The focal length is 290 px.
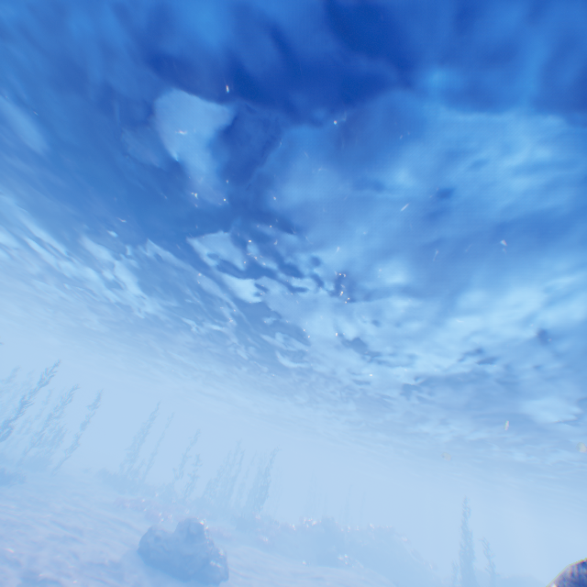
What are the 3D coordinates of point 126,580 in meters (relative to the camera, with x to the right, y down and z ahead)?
(-7.36, 12.60, 12.90)

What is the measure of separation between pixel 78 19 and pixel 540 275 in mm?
13815

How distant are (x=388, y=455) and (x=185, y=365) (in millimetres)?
32702

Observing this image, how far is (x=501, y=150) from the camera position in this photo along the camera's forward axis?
21.1ft

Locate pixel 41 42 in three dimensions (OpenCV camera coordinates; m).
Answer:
(-6.33, -6.31, 7.38)

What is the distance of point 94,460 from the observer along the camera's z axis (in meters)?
41.7

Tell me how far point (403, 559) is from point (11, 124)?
155 feet

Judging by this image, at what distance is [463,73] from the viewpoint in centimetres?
555

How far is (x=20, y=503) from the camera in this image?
17.4 meters

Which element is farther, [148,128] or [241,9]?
[148,128]

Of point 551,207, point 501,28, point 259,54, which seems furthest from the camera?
point 551,207

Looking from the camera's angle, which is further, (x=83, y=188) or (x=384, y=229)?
(x=83, y=188)

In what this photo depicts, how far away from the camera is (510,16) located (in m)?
4.79

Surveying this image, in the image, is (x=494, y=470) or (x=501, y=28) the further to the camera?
(x=494, y=470)

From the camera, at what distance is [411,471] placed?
51.3 m

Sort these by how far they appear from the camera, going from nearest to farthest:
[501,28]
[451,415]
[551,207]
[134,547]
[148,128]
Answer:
[501,28]
[551,207]
[148,128]
[134,547]
[451,415]

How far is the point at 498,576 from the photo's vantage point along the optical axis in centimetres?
3053

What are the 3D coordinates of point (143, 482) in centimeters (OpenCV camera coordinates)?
(-1766, 2230, 3456)

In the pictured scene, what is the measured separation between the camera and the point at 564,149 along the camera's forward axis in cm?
609

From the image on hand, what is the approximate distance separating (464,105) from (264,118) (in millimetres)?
4458

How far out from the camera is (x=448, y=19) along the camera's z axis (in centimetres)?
502

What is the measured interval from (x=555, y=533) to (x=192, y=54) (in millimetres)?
104056

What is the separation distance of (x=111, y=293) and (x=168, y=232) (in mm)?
11511
